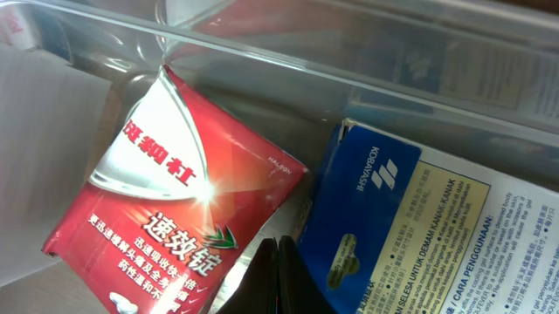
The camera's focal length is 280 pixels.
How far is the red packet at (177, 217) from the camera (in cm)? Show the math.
Actual size ≈ 6.1 cm
Edge pixels: (101, 162), (235, 259)
Apparent size = √((235 − 101)² + (259 − 162)²) = 165 px
Depth = focal length × actual size ÷ apparent size = 280 × 6.1 ÷ 165 = 10.4 cm
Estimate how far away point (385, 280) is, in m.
0.105
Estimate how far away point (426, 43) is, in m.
0.131
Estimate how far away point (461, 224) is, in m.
0.103
